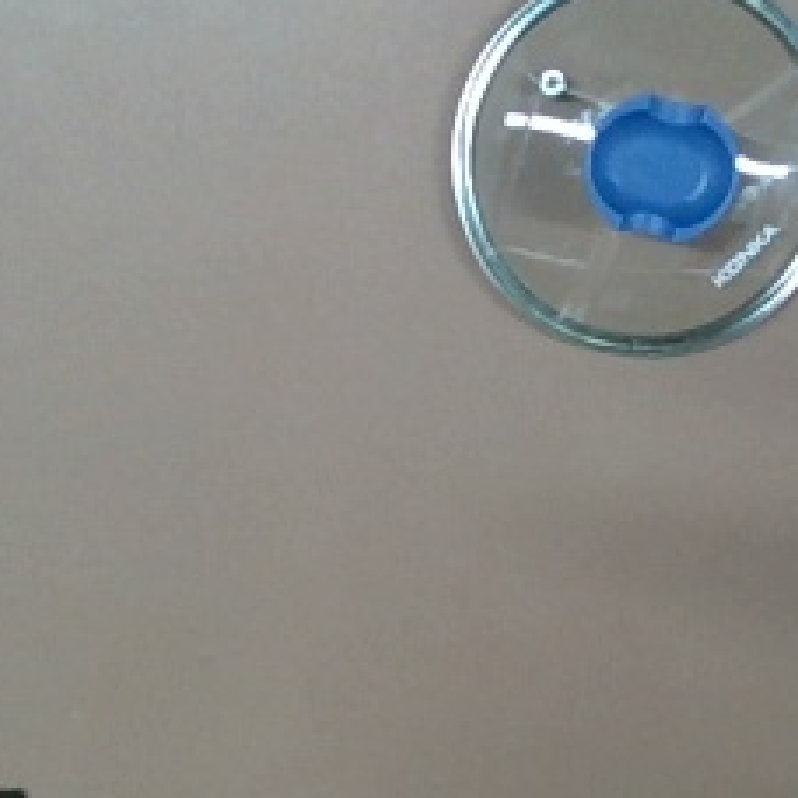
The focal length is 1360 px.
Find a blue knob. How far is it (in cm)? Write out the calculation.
Location: (659, 169)
Endpoints: (589, 151), (736, 185)
Size in pixels = sqrt((736 - 589)**2 + (185 - 151)**2) = 151 px
Real size ~ 6.1 cm
Depth = focal length * real size / size in pixels = 1360 * 6.1 / 151 = 54.9 cm
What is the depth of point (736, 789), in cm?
66.1
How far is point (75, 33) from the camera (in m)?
0.591
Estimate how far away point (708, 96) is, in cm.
59.7
